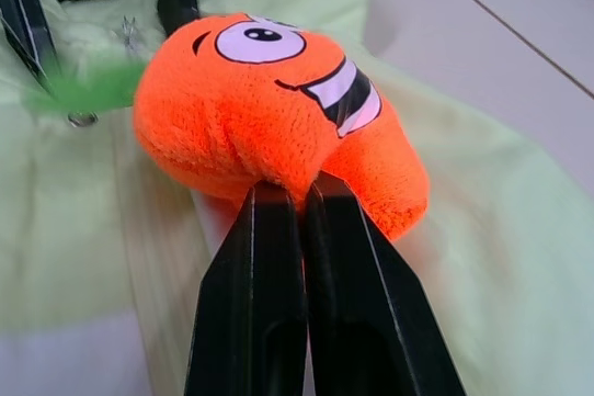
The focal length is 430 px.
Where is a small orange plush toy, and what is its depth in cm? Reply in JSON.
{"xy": [247, 100], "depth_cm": 9.3}
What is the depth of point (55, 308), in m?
0.111
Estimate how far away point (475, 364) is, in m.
0.097
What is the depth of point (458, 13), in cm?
28.2
